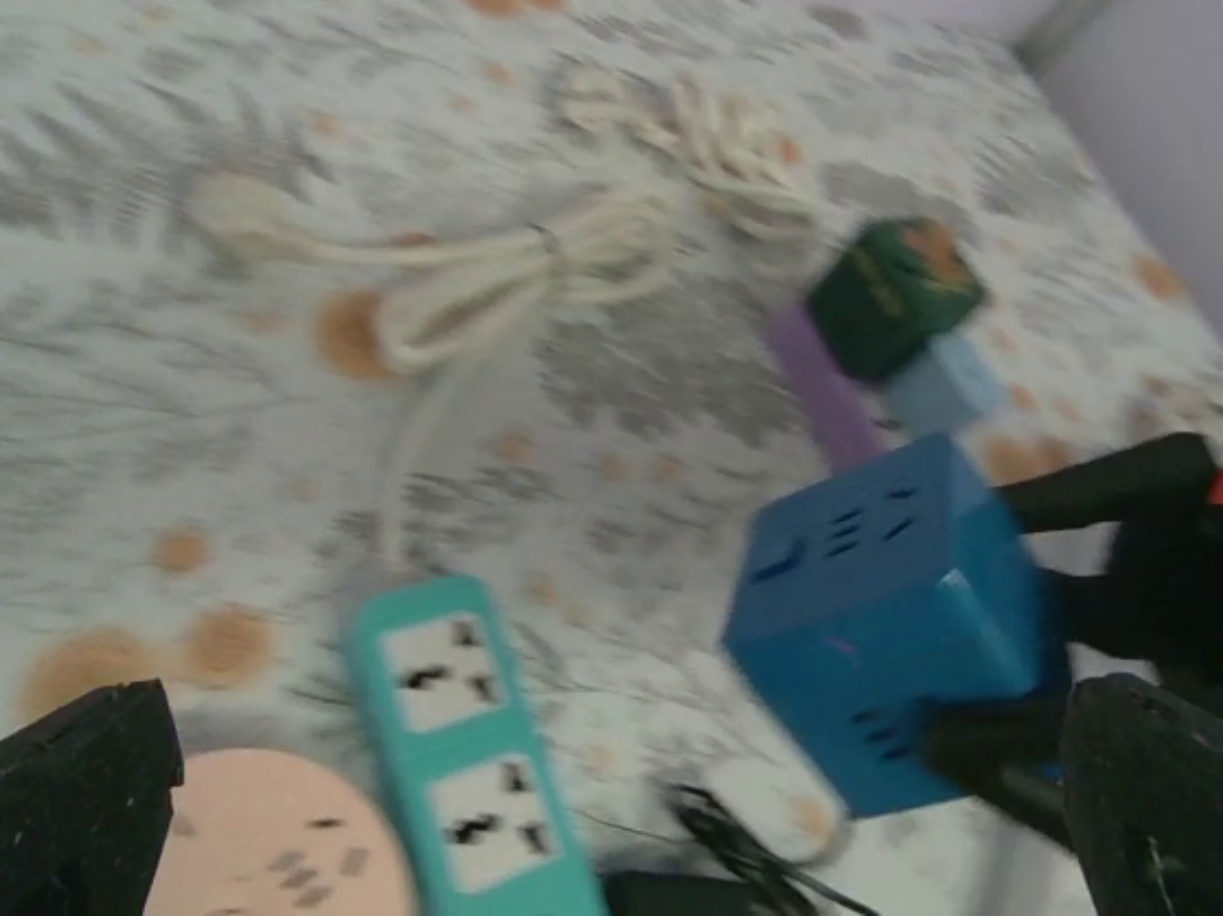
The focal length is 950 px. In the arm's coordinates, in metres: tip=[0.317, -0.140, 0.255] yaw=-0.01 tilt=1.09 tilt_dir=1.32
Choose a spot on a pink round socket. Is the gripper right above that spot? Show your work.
Pink round socket: pixel (283, 849)
Going straight down, the gripper lands: below the picture
Offset right in the picture ≈ -0.004 m
Offset up in the picture ≈ 0.019 m
Picture right, in the arm's axes = (cos(yaw), sin(yaw)) = (cos(-0.01), sin(-0.01)) = (1.000, -0.010)
Picture up, in the arm's axes = (-sin(yaw), cos(yaw)) = (0.010, 1.000)
Move = offset right * picture right + offset up * picture up = -0.004 * (1.000, -0.010) + 0.019 * (0.010, 1.000) = (-0.004, 0.019) m
New position = tip + move = (0.317, -0.140) + (-0.004, 0.019) = (0.313, -0.121) m
Distance to move = sqrt((-0.004)^2 + 0.019^2) = 0.019 m
Lined up (within 0.02 m)? 0.019 < 0.02, so yes
